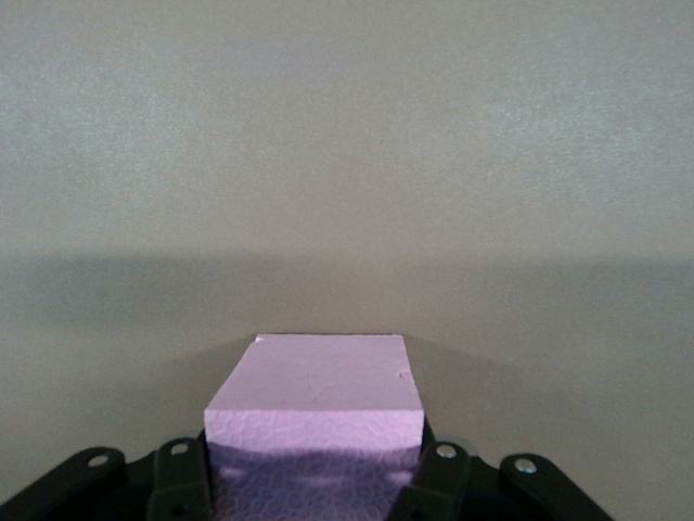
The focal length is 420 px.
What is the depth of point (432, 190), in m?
0.17
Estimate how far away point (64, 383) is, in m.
0.18
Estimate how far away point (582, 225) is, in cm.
16.6
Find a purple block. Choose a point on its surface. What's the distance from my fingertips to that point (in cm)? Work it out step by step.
Where the fingertips would meet: pixel (324, 424), depth ~ 16.4 cm
Purple block: pixel (315, 423), depth ~ 11.0 cm
Forward = object depth - fingertip depth = 11.0 - 16.4 = -5.4 cm
Right of the fingertips ~ 0.1 cm
Down from the fingertips ~ -2.1 cm
Distance = sqrt(forward**2 + right**2 + down**2) = sqrt((-5.4)**2 + 0.1**2 + (-2.1)**2) = 5.8 cm
